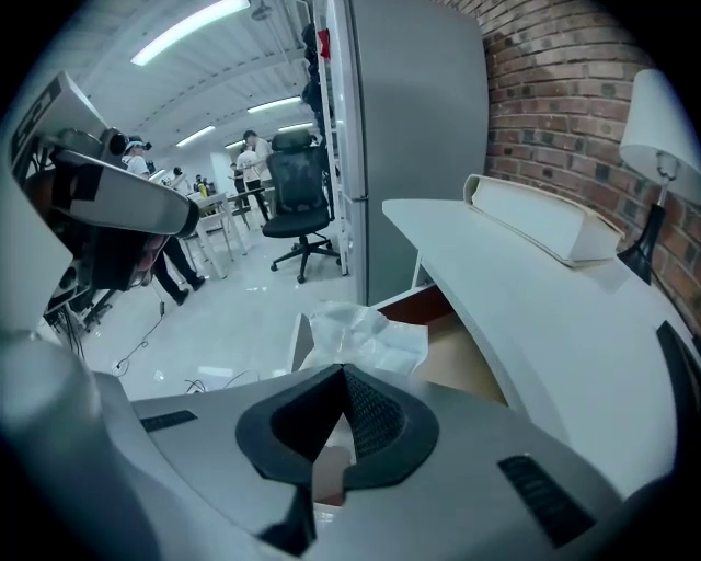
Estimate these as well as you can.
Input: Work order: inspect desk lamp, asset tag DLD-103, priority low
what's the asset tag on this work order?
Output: DLD-103
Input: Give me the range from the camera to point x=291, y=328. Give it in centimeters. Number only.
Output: 98.1
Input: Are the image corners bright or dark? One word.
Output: Dark
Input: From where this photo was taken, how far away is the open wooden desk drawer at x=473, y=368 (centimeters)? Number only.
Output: 21.6
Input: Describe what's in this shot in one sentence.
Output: A wide-angle gripper view shows a white desk with a lamp by a brick wall, crumpled whitish material below it, and a bright room with an office chair and people in the background.
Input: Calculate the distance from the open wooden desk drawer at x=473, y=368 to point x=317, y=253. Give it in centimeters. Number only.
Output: 145.4
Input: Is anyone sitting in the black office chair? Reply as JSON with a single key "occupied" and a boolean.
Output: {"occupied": false}
